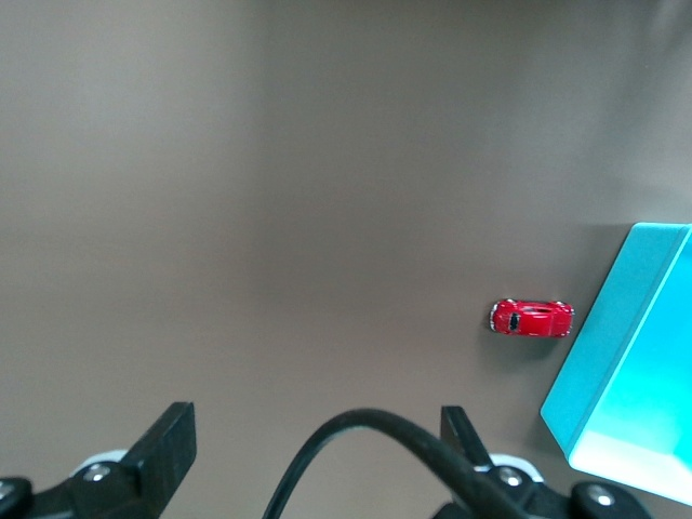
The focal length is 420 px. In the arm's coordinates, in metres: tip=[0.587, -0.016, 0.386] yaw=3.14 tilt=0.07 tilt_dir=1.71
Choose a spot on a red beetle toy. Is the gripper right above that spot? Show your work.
Red beetle toy: at (513, 318)
Spot straight below the gripper: (334, 253)
Error right in the image ≈ 0.223 m
Error up in the image ≈ -0.082 m
Image right, in the arm's axes = (cos(yaw), sin(yaw)) = (cos(3.14), sin(3.14)) = (-1.000, 0.002)
Image up, in the arm's axes = (-sin(yaw), cos(yaw)) = (-0.002, -1.000)
Move = error right * image right + error up * image up = 0.223 * (-1.000, 0.002) + (-0.082) * (-0.002, -1.000) = (-0.223, 0.082) m
Target = tip + move = (0.587, -0.016) + (-0.223, 0.082) = (0.364, 0.066) m
Distance to move = sqrt((-0.223)^2 + 0.082^2) = 0.238 m
Lined up (within 0.02 m)? 0.238 >= 0.02, so no
